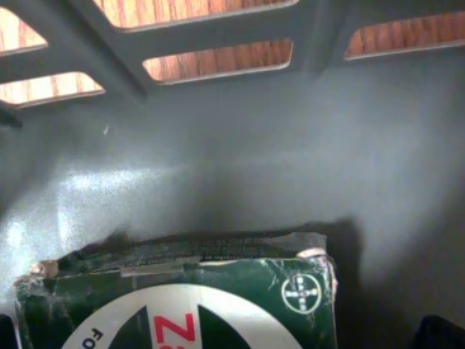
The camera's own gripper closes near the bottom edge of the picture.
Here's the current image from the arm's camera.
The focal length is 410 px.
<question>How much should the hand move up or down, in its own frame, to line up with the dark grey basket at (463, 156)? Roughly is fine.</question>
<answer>up: 0.04 m</answer>
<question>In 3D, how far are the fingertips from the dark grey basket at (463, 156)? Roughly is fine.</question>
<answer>0.07 m</answer>
